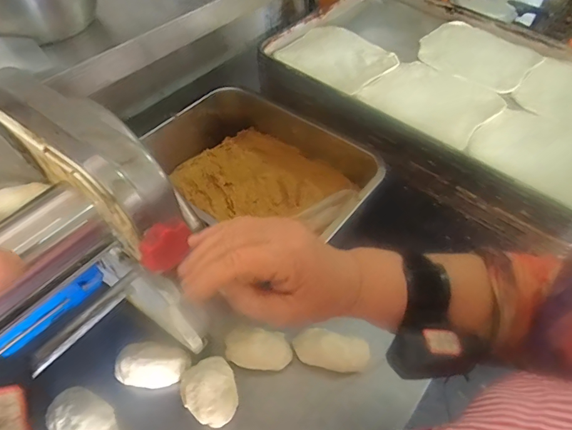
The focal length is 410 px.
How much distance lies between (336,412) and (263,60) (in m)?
0.572

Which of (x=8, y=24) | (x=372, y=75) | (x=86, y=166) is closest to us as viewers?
(x=86, y=166)

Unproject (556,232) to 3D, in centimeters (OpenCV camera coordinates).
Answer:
(36.3, 2.4, 52.9)

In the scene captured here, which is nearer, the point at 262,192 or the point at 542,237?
the point at 542,237

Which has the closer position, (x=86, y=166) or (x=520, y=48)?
(x=86, y=166)

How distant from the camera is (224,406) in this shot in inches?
20.48

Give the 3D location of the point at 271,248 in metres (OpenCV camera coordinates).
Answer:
(-0.009, 0.022, 0.263)

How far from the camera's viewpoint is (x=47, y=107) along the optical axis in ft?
1.188

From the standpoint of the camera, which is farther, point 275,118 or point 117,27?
point 275,118

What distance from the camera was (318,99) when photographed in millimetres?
682

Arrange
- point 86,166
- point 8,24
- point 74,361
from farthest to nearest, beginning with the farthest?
point 74,361
point 8,24
point 86,166

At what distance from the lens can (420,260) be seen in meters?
0.331

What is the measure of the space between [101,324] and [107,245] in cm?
29.7

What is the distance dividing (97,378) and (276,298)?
442 mm

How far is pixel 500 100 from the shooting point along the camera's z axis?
0.687 meters

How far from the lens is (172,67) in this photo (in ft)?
3.193

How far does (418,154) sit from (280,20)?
79.9 cm

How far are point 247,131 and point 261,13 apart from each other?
561 millimetres

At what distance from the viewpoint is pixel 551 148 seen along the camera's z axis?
2.092ft

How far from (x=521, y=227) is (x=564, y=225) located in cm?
5.4

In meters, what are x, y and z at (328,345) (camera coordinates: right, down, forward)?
(0.059, 0.176, 0.548)

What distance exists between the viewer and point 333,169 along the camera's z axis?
69.8 cm

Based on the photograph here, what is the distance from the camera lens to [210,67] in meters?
1.083
